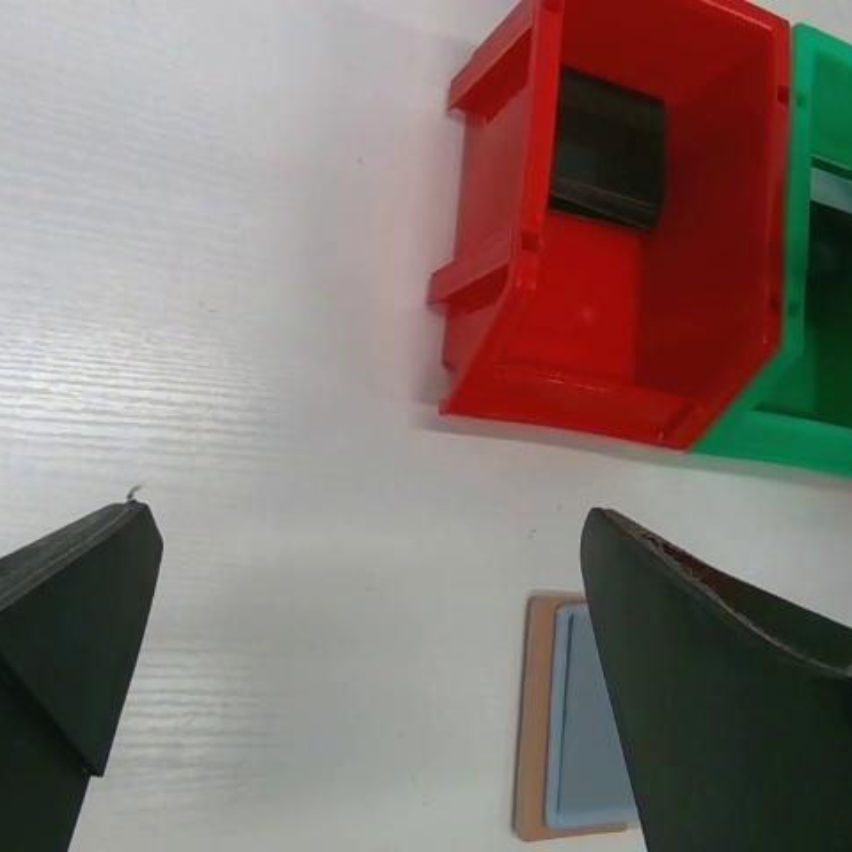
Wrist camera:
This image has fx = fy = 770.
> Poking the red bin @ (620, 300) so it moves away from the image's vertical centre line: right or left side?
left
> To remove the black card @ (604, 146) from the shot by discarding one half, left or right, which half goes?
right
> After turning this image 90 degrees to the left, is the red bin @ (620, 300) in the top or bottom half?
top
